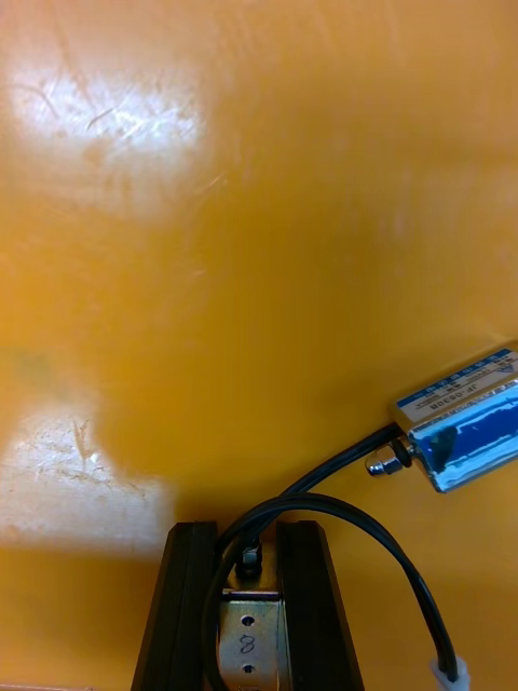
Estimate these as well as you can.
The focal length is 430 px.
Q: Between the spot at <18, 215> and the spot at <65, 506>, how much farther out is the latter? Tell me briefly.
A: Around 0.021 metres, I think.
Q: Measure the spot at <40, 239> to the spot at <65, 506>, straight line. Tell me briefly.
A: approx 0.061 metres
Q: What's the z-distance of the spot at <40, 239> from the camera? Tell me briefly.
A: 0.078 metres, roughly.
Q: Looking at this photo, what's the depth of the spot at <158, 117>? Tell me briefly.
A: Its depth is about 0.072 metres.
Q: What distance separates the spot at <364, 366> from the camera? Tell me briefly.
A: I'd say 0.088 metres.
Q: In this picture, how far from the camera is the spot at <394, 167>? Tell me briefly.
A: About 0.076 metres from the camera.
